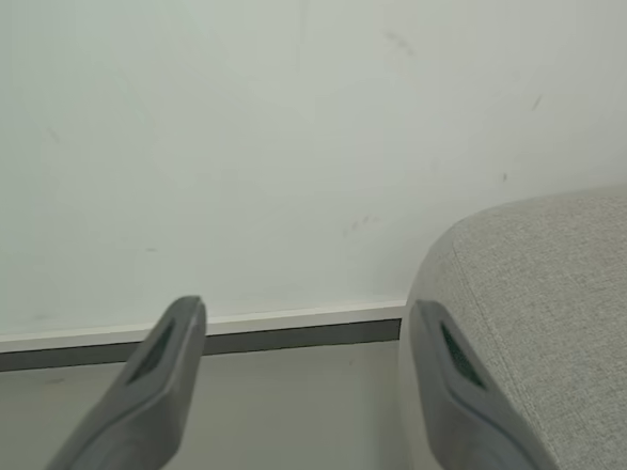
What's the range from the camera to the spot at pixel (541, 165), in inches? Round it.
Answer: around 27 inches
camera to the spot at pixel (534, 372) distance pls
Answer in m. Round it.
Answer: around 0.29 metres
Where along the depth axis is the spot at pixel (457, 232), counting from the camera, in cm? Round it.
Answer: around 44 centimetres
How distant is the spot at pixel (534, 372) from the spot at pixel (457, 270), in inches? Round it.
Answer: around 5 inches
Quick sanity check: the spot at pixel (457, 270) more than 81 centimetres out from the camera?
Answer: no
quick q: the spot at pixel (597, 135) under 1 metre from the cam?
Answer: yes
